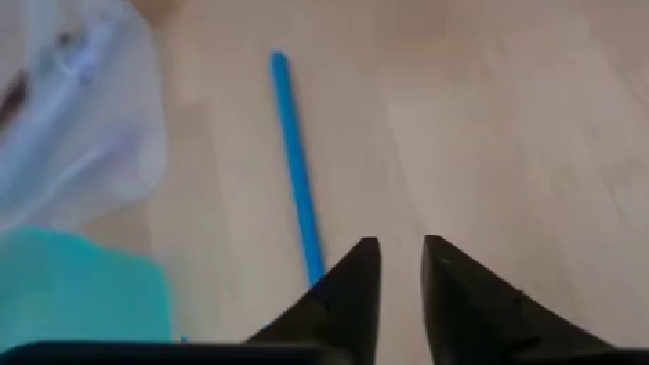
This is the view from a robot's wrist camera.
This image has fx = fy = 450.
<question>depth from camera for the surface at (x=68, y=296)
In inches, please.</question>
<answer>Approximately 9.6 inches</answer>
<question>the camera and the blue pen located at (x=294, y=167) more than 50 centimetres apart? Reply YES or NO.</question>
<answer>NO</answer>
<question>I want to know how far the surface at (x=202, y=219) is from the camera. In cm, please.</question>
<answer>Approximately 22.2 centimetres</answer>
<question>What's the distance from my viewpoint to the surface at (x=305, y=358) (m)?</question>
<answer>Approximately 0.035 metres</answer>
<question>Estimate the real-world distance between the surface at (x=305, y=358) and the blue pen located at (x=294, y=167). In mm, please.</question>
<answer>Approximately 173 millimetres</answer>
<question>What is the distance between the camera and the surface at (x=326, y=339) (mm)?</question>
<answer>Approximately 59 millimetres</answer>
